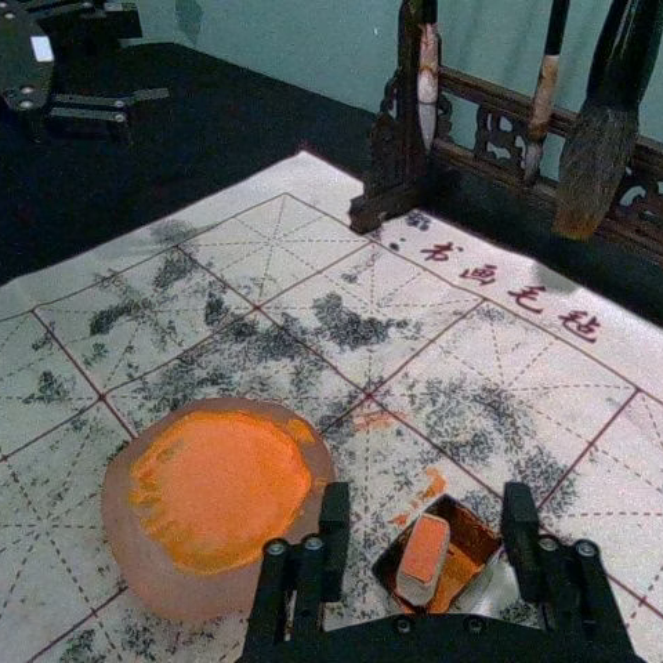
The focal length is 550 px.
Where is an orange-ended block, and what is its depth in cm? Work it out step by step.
Location: (424, 551)
Endpoints: (402, 553), (442, 566)
Apparent size = sqrt((442 - 402)**2 + (566 - 553)**2) = 42 px
Actual size ~ 1.1 cm
Distance from the camera = focal length * actual size / apparent size = 550 * 1.1 / 42 = 14.4 cm
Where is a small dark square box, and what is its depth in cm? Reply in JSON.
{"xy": [470, 537], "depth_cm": 19.3}
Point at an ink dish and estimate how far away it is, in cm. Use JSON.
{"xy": [227, 486], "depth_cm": 22.7}
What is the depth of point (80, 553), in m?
0.227
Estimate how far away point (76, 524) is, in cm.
23.6
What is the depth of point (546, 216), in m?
0.396
